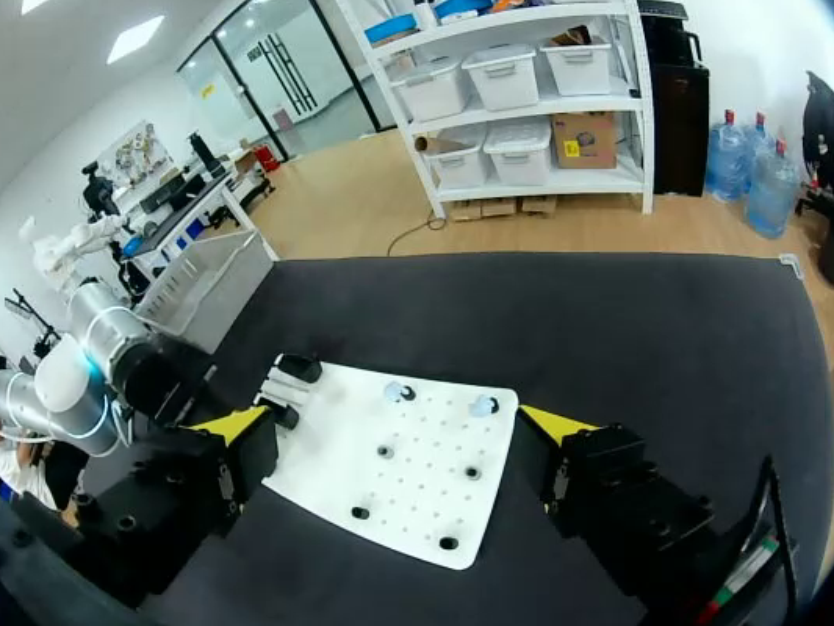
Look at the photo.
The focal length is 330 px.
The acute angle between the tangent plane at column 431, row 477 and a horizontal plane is 1°.
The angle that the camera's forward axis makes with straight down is 45°.
